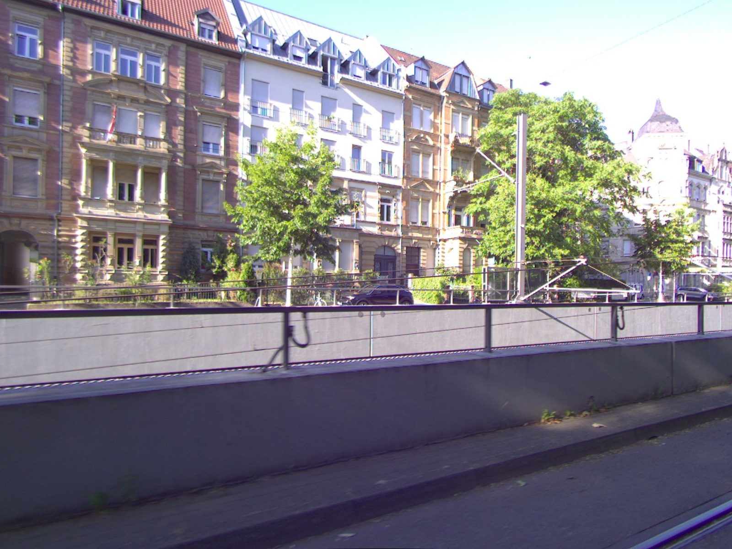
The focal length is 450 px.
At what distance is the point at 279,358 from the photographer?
11.3m

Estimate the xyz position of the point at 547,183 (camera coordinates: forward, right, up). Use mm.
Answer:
(32122, 13183, 6338)

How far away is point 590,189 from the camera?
30.5 metres

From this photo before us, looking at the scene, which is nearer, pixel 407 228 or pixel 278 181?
pixel 278 181

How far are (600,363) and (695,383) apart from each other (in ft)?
6.86

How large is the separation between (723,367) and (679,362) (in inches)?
47.1

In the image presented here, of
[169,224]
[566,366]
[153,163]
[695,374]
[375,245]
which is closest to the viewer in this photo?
[566,366]

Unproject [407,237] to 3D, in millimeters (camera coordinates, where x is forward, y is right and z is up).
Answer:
(35704, 3357, 2811)

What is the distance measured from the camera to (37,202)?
24526mm

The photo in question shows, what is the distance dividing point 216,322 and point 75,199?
18.0 m

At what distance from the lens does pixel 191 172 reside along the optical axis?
28031 millimetres

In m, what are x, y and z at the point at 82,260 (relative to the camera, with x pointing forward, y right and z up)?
(23.84, -14.58, 0.68)

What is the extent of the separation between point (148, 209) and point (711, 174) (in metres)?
68.5

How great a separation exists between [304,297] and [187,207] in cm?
916

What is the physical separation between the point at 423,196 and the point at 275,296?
15710 millimetres

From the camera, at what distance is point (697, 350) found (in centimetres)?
586

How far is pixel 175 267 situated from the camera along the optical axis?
27.5 metres

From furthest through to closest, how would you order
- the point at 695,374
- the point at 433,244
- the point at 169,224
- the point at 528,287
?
the point at 433,244 → the point at 169,224 → the point at 528,287 → the point at 695,374

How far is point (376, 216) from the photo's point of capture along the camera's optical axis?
3434 cm

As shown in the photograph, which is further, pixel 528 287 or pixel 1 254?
pixel 1 254

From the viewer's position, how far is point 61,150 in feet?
81.4

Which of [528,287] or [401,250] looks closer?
[528,287]

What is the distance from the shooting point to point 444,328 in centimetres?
1380
